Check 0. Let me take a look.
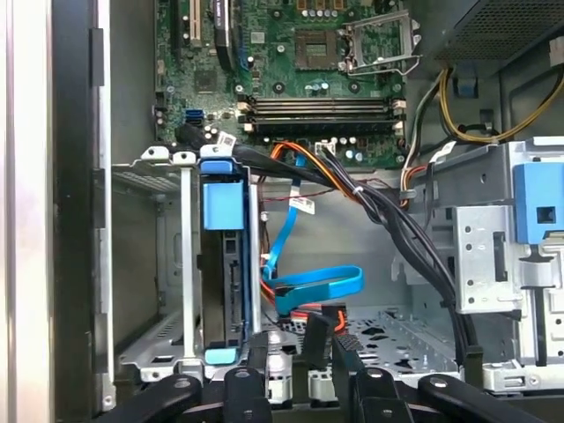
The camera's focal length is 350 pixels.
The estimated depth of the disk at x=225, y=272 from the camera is 20 centimetres.
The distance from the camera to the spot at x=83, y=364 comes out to 17 centimetres.
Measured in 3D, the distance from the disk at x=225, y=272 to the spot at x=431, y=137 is 27 centimetres.
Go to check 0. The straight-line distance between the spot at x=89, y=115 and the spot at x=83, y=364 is 13 centimetres.
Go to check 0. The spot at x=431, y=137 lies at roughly 35 centimetres from the camera.
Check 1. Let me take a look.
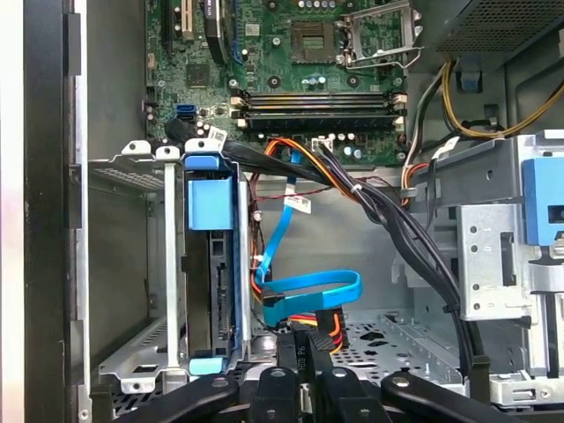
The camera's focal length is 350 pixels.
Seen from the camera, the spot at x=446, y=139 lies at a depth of 34 centimetres.
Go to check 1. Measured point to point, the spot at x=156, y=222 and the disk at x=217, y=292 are 17 centimetres apart.
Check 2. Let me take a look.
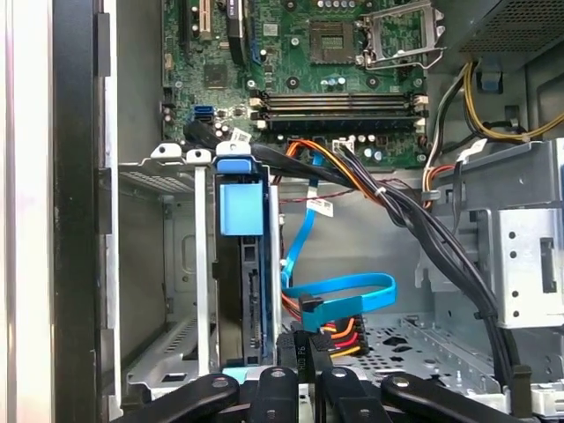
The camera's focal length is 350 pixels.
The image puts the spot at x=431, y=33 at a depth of 31 centimetres.
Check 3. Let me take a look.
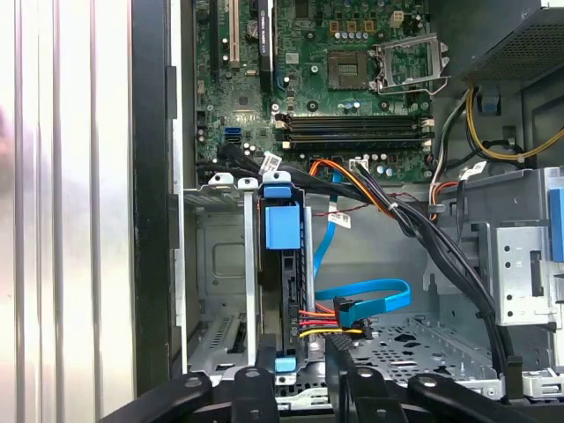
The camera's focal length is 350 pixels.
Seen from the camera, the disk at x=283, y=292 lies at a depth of 22 centimetres.
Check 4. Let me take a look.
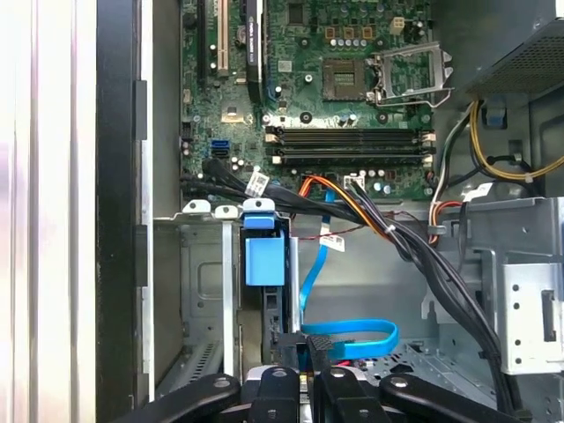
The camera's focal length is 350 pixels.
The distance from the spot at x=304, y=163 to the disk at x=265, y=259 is 15 centimetres.
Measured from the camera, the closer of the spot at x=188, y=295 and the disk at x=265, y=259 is the disk at x=265, y=259.
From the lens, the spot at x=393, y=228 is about 28 centimetres away.
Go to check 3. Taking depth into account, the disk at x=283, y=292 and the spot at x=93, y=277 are 25 centimetres apart.
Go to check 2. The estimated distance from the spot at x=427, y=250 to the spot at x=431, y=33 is 21 centimetres.
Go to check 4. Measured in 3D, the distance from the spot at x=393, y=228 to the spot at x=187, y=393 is 22 centimetres.
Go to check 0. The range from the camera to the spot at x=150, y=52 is 33 centimetres.
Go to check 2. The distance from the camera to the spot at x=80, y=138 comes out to 16 centimetres.
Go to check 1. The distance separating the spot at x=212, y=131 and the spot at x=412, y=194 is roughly 17 centimetres.
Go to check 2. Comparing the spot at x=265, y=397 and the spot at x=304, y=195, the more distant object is the spot at x=304, y=195.
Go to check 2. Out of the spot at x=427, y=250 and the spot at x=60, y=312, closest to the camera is the spot at x=60, y=312.
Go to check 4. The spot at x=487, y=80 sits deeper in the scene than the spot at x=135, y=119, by 11 centimetres.
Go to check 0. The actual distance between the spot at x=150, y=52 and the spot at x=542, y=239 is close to 34 centimetres.
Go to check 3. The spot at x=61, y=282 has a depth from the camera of 36 centimetres.
